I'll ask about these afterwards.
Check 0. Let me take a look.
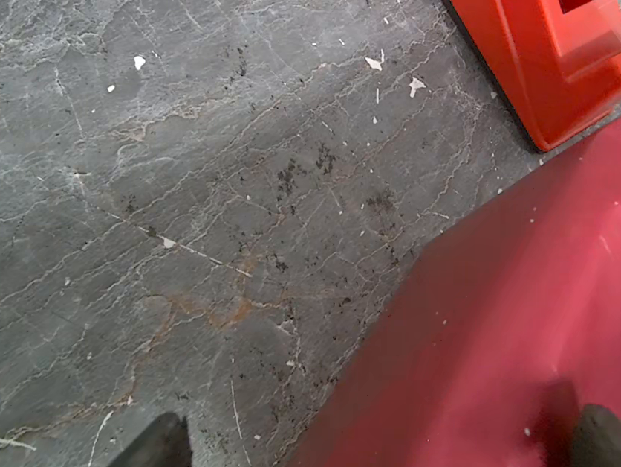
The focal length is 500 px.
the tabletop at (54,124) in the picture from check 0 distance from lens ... 219 millimeters
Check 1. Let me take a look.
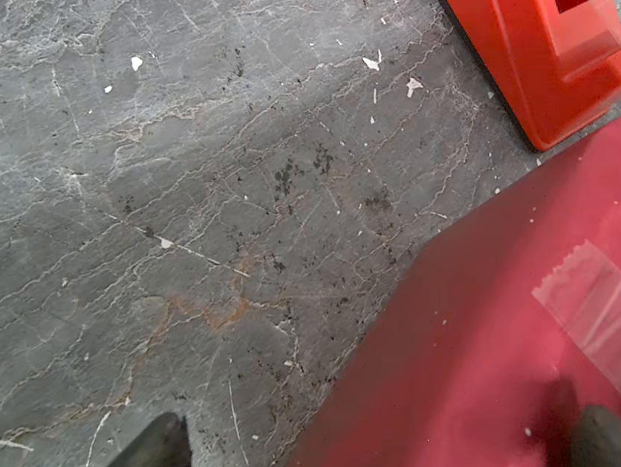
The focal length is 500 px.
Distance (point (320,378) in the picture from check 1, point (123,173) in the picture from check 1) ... 115 millimeters
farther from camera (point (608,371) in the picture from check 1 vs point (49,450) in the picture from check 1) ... Point (49,450) in the picture from check 1
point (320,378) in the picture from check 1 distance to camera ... 217 millimeters
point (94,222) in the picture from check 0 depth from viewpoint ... 215 millimeters
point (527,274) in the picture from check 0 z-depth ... 103 millimeters
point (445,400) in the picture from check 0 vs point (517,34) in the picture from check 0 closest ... Point (445,400) in the picture from check 0
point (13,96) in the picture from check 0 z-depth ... 219 millimeters
